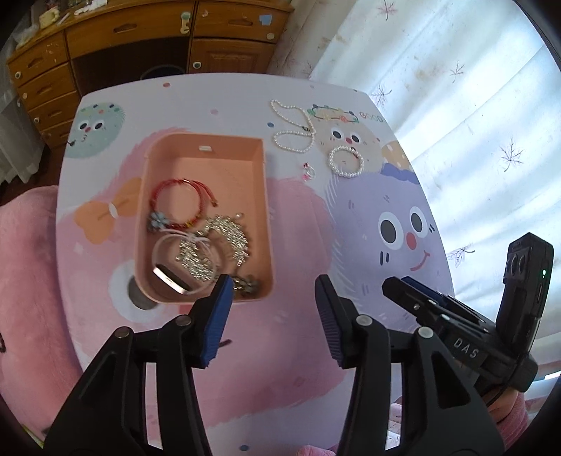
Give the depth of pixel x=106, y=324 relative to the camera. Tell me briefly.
About 161 mm from the camera.
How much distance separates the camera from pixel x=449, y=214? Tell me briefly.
Roughly 365 mm from the viewpoint.
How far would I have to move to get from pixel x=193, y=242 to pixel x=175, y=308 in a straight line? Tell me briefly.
Roughly 74 mm in a straight line.
